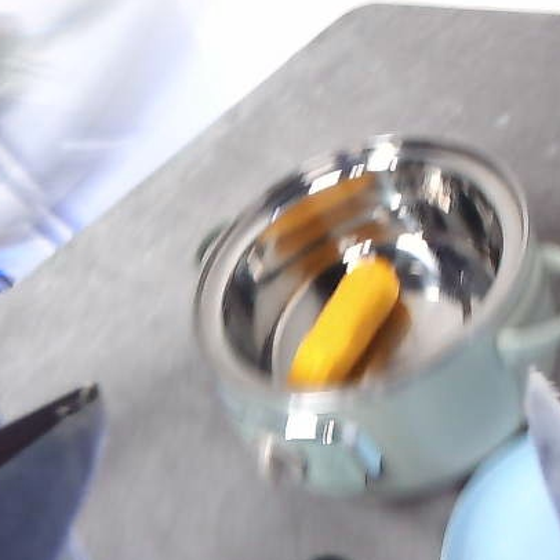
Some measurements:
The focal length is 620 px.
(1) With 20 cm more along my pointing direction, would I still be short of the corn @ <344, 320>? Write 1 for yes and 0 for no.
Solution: 1
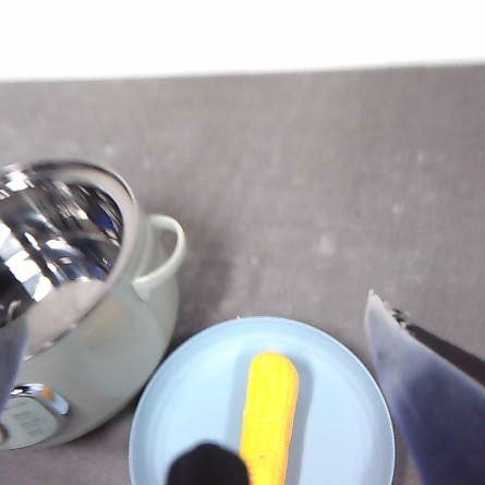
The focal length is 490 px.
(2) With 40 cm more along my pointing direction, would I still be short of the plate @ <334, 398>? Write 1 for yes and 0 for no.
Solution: 0
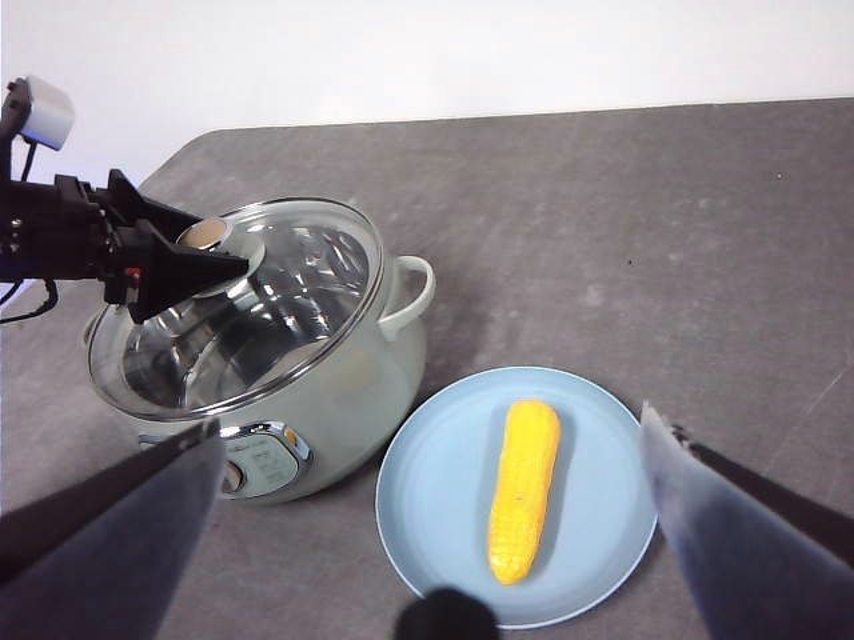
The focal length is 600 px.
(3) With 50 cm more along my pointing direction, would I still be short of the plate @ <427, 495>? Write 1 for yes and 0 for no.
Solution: 0
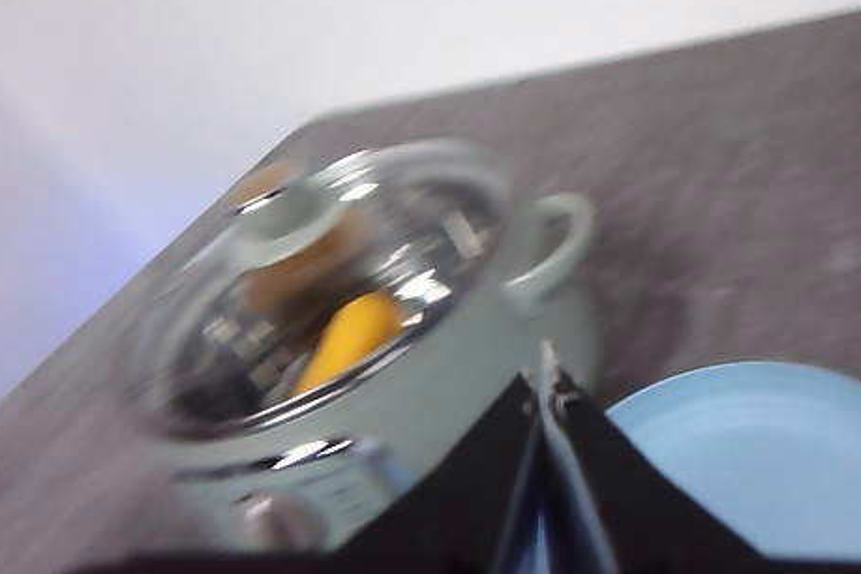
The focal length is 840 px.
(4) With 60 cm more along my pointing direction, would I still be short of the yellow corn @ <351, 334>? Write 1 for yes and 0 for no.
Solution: 0
